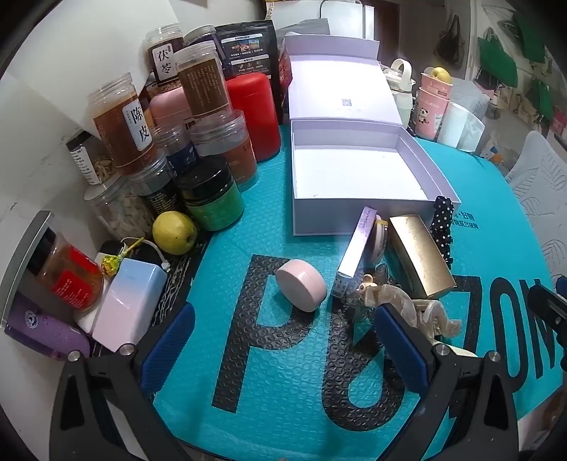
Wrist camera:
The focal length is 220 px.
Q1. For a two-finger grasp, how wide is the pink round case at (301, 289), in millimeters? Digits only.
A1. 47

